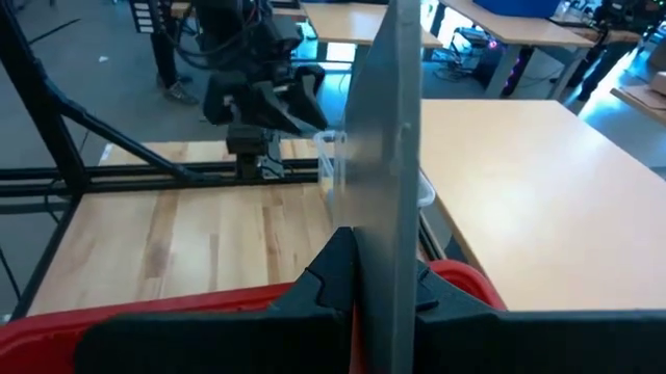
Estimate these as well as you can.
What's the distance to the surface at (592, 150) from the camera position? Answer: ~106.4 centimeters
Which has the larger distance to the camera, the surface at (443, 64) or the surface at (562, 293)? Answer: The surface at (443, 64)
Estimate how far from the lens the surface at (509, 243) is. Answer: ~72.4 centimeters
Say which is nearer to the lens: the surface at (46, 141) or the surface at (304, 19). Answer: The surface at (46, 141)
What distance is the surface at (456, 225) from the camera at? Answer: ~74.9 centimeters
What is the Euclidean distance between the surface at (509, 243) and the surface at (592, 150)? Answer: ~61.0 centimeters
